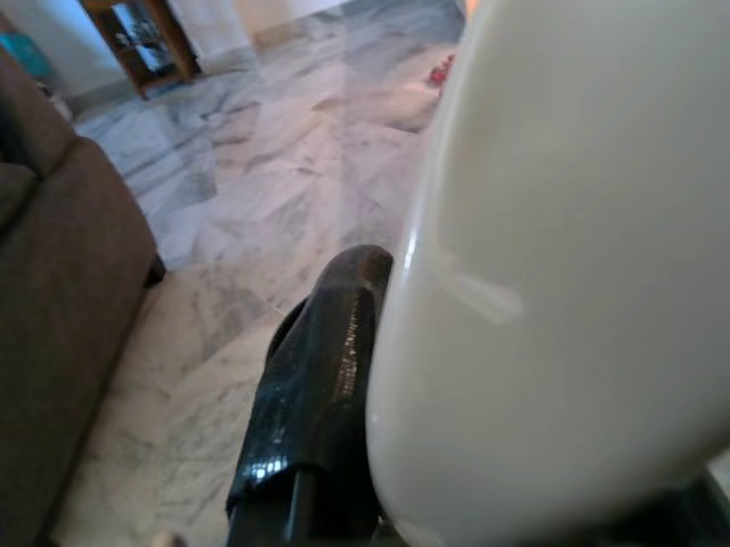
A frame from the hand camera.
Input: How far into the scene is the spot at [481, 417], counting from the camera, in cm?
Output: 6.6 centimeters.
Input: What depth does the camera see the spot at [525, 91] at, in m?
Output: The camera is 0.064 meters from the spot at [525, 91].
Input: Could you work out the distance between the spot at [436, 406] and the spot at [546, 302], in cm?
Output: They're about 2.2 centimeters apart.
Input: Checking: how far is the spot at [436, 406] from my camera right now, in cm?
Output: Depth: 6.8 centimeters.
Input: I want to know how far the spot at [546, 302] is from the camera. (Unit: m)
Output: Around 0.064 meters.
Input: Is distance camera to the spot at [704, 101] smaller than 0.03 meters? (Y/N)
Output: N
